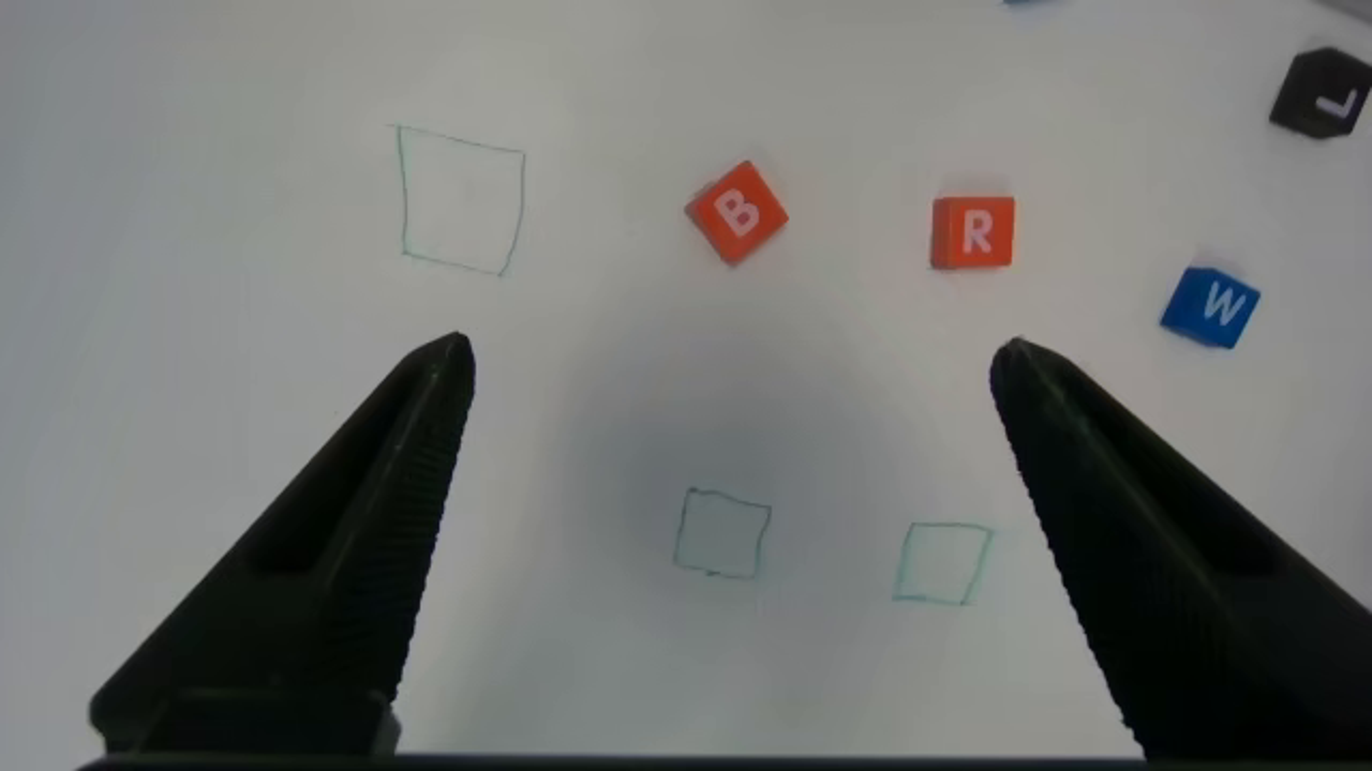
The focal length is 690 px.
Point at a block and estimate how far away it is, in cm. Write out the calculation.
Pixel: (1208, 313)
Endpoints: (1175, 290), (1244, 325)
Size in the image = √((1244 − 1175)² + (325 − 290)²) = 77 px
Actual size ≈ 3.3 cm
Depth = focal length × actual size / size in the image = 690 × 3.3 / 77 = 29.6 cm
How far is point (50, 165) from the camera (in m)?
0.25
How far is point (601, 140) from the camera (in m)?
0.28
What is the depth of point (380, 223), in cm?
27.2
